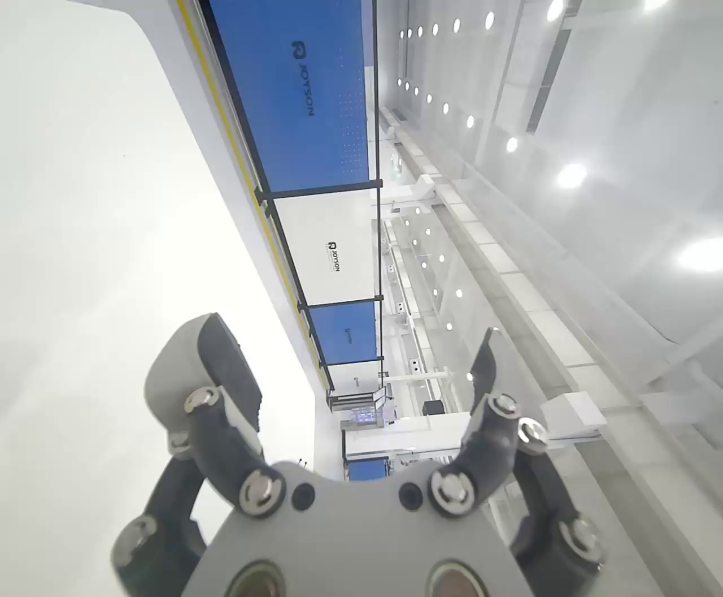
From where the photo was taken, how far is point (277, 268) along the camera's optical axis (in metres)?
2.477

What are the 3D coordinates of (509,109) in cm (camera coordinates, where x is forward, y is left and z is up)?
(337.3, -208.2, 275.0)

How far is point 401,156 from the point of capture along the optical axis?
6230 millimetres

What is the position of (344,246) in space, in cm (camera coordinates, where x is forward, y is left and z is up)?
(218.0, 8.1, 56.9)

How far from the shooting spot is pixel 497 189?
392.2 centimetres

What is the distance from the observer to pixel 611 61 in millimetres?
2072

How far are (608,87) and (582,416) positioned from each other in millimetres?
3104

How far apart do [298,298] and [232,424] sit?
2.707 meters

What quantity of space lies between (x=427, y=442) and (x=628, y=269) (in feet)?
9.823

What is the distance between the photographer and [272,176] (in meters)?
2.122

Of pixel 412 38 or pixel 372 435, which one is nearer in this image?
pixel 372 435

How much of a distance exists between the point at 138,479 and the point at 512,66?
500.1 cm

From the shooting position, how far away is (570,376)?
287.8 centimetres

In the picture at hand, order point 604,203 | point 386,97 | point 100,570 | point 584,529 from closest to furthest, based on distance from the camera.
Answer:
point 584,529, point 100,570, point 604,203, point 386,97

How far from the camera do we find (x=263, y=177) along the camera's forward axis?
213.8 centimetres

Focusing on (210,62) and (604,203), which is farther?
(604,203)

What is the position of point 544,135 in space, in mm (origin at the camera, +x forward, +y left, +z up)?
(2953, -2231, 2100)

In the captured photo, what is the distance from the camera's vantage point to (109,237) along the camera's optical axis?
22.1cm

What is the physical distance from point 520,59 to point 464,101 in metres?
1.345

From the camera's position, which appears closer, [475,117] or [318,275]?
[318,275]

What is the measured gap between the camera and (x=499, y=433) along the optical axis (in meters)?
0.074

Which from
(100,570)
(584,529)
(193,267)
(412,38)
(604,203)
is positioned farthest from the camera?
(412,38)

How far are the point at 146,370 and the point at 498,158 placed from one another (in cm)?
487.4
